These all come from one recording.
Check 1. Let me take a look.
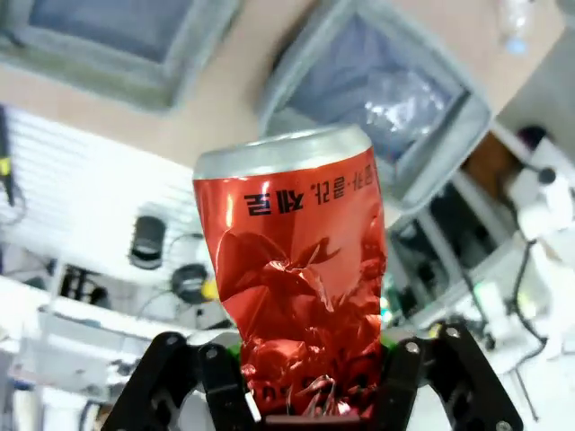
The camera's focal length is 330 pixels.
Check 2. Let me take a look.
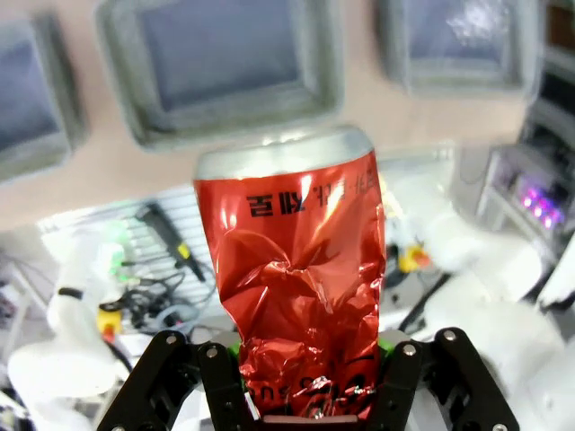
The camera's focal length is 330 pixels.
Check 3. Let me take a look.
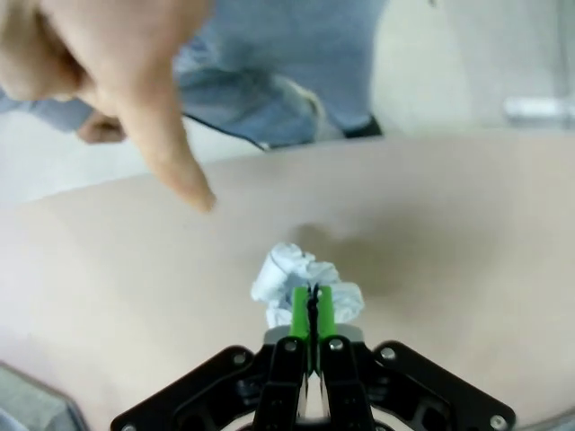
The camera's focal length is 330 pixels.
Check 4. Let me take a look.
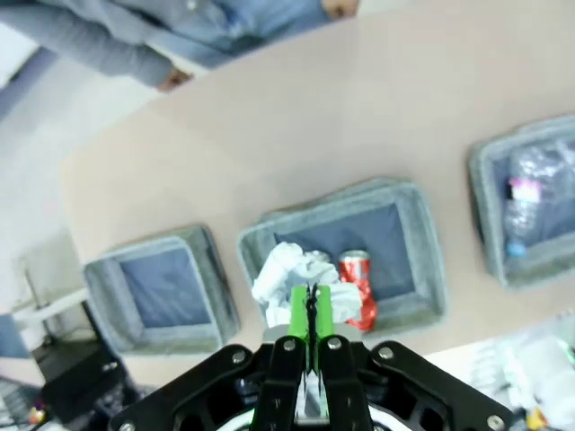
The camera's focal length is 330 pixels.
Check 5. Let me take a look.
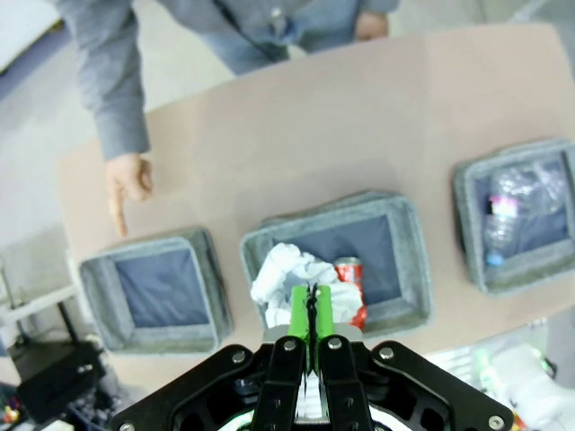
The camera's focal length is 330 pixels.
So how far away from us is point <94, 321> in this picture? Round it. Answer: The range from the camera to point <94, 321> is 23 inches.
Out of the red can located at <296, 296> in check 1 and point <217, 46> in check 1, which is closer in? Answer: Between the red can located at <296, 296> in check 1 and point <217, 46> in check 1, the one more in the foreground is the red can located at <296, 296> in check 1.
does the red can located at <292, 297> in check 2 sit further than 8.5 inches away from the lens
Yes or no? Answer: No.
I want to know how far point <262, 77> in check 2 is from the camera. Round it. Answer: Looking through the camera, point <262, 77> in check 2 is about 17 inches away.
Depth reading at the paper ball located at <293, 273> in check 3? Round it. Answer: The camera is separated from the paper ball located at <293, 273> in check 3 by 7 inches.
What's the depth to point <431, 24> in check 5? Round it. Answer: From where the picture was taken, point <431, 24> in check 5 is about 50 inches away.
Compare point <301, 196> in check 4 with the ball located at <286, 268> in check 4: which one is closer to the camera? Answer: Looking at point <301, 196> in check 4 and the ball located at <286, 268> in check 4, what sits nearer the lens is the ball located at <286, 268> in check 4.
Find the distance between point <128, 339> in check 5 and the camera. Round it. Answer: The camera is separated from point <128, 339> in check 5 by 26 inches.
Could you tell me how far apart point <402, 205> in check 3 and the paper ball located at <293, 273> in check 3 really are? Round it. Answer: The paper ball located at <293, 273> in check 3 lies at a distance from point <402, 205> in check 3 of about 3 inches.
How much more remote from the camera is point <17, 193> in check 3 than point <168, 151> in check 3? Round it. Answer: Behind point <168, 151> in check 3, at a greater camera distance, sits point <17, 193> in check 3, by 55 inches.
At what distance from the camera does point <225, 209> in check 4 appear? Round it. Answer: The depth of point <225, 209> in check 4 is 23 inches.
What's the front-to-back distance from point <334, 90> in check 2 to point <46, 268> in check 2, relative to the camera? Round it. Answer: From the viewpoint, point <46, 268> in check 2 is farther than point <334, 90> in check 2 by approximately 49 inches.
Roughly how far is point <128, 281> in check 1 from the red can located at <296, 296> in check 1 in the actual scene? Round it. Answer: The Euclidean distance from point <128, 281> in check 1 to the red can located at <296, 296> in check 1 measures 36 inches.
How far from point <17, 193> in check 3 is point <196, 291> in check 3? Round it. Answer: From point <196, 291> in check 3 to point <17, 193> in check 3 it is 80 inches.
